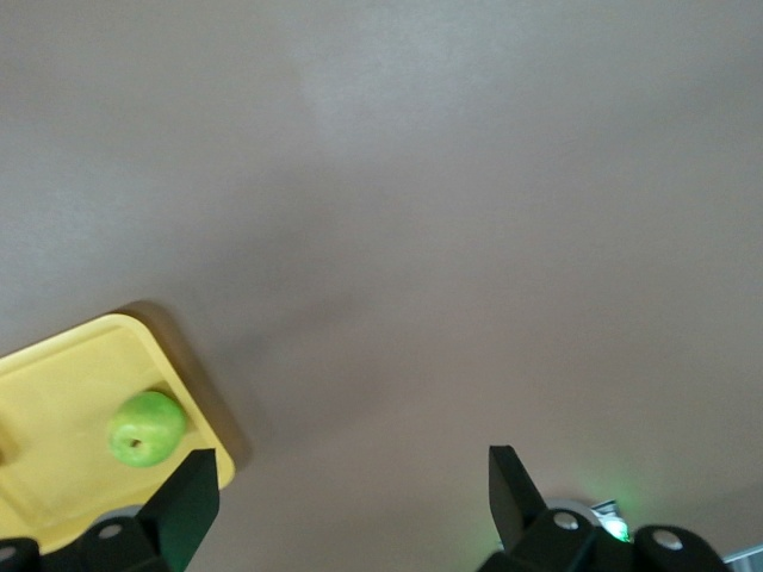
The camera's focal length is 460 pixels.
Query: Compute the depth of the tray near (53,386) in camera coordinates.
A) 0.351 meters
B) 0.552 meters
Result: B) 0.552 meters
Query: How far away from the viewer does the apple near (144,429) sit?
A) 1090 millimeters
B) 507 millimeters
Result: B) 507 millimeters
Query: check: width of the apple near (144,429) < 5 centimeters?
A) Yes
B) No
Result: B) No
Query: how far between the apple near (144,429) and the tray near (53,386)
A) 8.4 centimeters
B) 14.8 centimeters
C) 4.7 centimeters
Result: B) 14.8 centimeters
